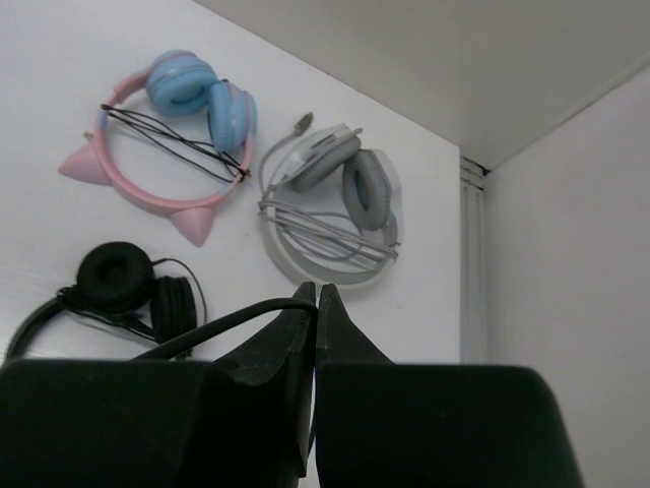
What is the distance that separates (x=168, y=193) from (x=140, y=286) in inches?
5.58

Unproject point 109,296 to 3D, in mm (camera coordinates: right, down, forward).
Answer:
(-206, 51, 362)

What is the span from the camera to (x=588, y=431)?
489mm

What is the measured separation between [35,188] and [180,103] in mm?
189

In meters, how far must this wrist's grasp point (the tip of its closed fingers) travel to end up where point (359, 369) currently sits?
0.117

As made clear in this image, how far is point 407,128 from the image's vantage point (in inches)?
29.15

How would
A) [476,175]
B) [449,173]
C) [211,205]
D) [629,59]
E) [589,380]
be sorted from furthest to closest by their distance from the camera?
[476,175] → [449,173] → [629,59] → [589,380] → [211,205]

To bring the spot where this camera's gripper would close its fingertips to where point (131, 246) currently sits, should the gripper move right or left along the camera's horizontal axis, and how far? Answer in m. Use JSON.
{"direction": "left", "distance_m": 0.194}

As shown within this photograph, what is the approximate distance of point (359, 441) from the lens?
29 millimetres

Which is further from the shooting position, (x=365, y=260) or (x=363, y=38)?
(x=363, y=38)

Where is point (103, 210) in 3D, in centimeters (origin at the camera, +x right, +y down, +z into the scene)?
(-25.4, -3.3, 43.4)

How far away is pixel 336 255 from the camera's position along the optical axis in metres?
0.552

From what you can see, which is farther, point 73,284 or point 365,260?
point 365,260

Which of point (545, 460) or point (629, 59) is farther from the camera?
point (629, 59)

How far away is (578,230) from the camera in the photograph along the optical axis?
0.602m

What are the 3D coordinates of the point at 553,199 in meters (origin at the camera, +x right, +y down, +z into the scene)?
(0.368, -0.069, 0.664)

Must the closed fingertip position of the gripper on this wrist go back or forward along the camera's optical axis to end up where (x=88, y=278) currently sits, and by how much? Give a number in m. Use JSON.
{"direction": "forward", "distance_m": 0.219}

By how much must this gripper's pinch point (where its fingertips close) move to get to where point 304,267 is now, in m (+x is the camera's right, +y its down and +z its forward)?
(-0.030, 0.013, 0.329)

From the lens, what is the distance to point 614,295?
1.699 ft

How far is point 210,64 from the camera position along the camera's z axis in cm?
58.4

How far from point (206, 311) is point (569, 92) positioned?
2.141ft

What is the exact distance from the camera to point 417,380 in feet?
0.105

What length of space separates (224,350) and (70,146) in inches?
11.31

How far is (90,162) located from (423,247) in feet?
1.534

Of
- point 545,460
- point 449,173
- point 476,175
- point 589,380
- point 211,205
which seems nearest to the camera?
point 545,460

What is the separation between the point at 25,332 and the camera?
34.8 cm

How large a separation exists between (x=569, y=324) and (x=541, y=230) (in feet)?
0.562
